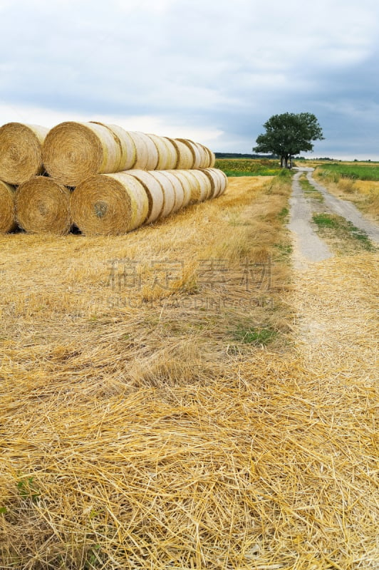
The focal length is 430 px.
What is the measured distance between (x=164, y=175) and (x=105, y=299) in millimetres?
7648

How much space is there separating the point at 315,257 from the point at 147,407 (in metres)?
5.93

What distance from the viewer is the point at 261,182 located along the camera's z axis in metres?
30.5

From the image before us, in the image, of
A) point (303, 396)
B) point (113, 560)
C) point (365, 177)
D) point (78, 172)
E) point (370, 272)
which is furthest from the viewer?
point (365, 177)

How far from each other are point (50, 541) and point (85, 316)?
2891 millimetres

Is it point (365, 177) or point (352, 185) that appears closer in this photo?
point (352, 185)

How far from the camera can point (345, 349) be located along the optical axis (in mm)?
4152

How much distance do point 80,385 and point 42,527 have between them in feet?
4.43

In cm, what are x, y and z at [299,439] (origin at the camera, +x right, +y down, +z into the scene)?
(72, 101, 280)

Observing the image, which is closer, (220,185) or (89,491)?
(89,491)

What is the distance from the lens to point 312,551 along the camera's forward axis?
2.03 meters

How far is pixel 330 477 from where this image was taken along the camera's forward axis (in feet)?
8.11

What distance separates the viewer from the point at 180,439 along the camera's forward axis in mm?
2736

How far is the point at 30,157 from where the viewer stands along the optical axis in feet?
31.6

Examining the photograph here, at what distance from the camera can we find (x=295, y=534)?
210cm

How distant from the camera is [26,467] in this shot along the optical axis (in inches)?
97.1

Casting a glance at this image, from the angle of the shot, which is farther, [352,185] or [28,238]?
[352,185]

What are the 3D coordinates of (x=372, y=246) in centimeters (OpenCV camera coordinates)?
(390, -83, 914)

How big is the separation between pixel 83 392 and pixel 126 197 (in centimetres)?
665

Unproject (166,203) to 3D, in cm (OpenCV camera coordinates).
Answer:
(-62, -218, 1145)

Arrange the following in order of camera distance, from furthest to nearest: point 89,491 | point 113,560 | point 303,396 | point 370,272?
1. point 370,272
2. point 303,396
3. point 89,491
4. point 113,560

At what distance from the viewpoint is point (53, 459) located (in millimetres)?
2527

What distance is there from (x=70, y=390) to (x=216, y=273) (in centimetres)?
355
